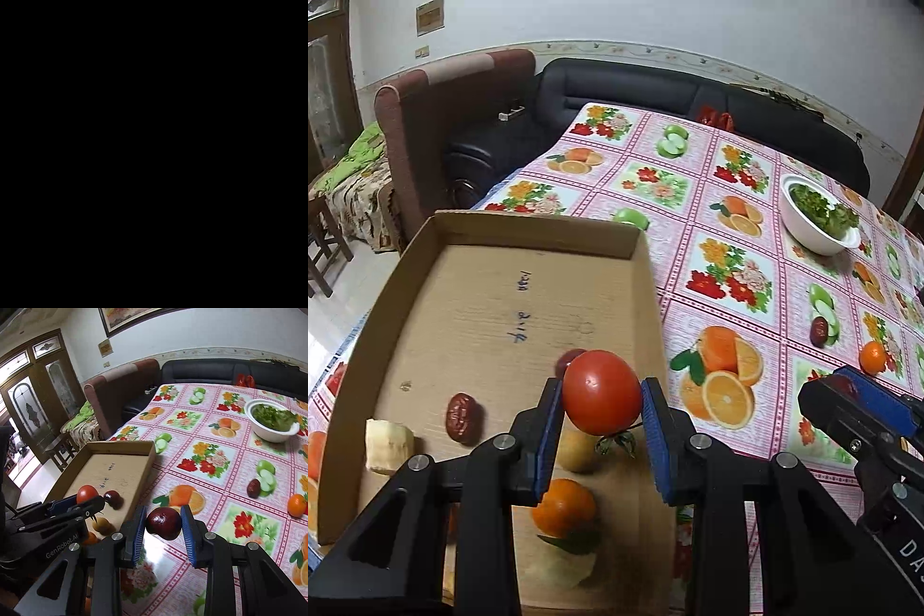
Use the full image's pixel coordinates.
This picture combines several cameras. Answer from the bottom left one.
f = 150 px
Query: What distance separates the dark red plum located at [164, 523] from the date located at [253, 488]? Tell me briefly.
Result: ~16.8 centimetres
Query: How far back from the lens is the dark red plum located at [164, 523]? Tell me briefly.
Result: About 10.1 centimetres.
Query: If you stretched a string from the spot at pixel [115, 414] straight to the spot at pixel [239, 507], how long would it be? Tell me briefly.
Result: Looks like 139.5 centimetres.
